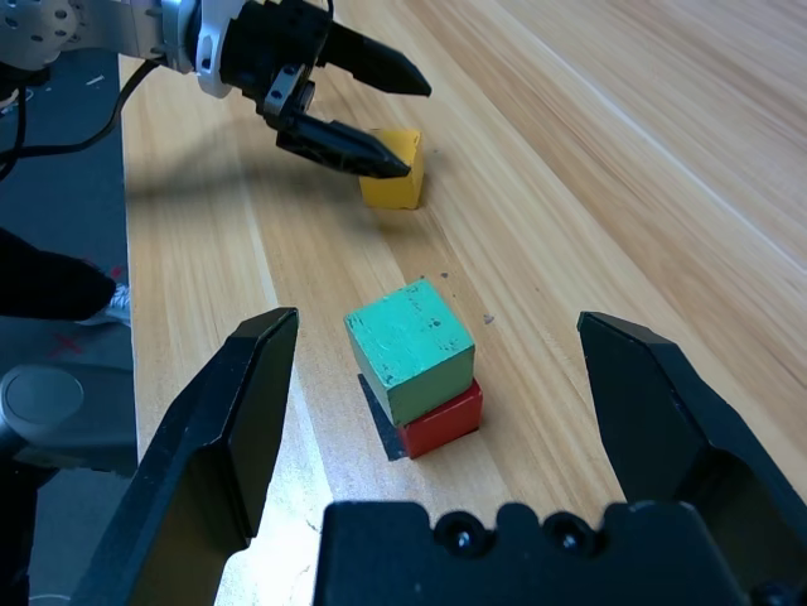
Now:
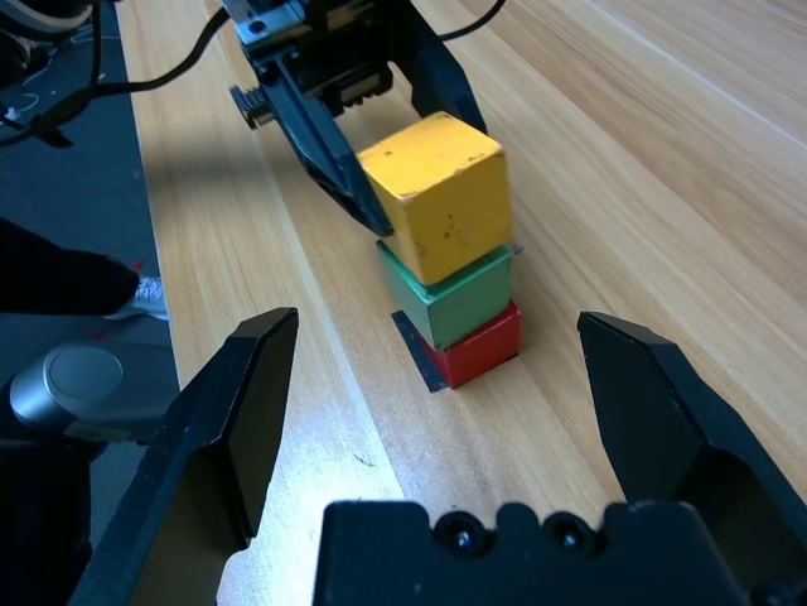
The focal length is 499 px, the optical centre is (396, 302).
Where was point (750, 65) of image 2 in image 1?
[723, 154]
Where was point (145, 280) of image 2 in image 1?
[122, 289]
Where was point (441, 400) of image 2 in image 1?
[399, 470]
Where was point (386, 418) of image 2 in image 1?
[342, 484]
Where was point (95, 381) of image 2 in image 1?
[53, 405]
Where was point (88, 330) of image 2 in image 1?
[57, 334]
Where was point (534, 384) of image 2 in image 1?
[491, 460]
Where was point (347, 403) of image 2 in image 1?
[305, 464]
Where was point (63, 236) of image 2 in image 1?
[42, 236]
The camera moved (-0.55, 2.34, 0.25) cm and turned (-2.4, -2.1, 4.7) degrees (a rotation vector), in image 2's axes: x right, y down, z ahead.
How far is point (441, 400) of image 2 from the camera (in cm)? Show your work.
Same point in image 1: (399, 470)
Lens distortion: small
Without the rotation = (399, 470) rotated by (2.4, 2.1, -4.7) degrees = (430, 446)
Parallax in y = 446 - 400 = 46 px
Pixels from centre = 446 - 302 = 144 px
Depth = (focal length · move down - pixels from centre · move ahead) / parallax = (499 · 2.34 - 144 · 0.25) / 46 = (1167.66 - 36) / 46 = 1131.66 / 46 = 24.6 cm
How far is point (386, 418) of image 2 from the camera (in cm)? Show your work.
Same point in image 1: (342, 484)
Lens distortion: small
Without the rotation = (342, 484) rotated by (2.4, 2.1, -4.7) degrees = (375, 463)
Parallax in y = 463 - 418 = 45 px
Pixels from centre = 463 - 302 = 161 px
Depth = (focal length · move down - pixels from centre · move ahead) / parallax = (499 · 2.34 - 161 · 0.25) / 45 = (1167.66 - 40.25) / 45 = 1127.41 / 45 = 25.1 cm
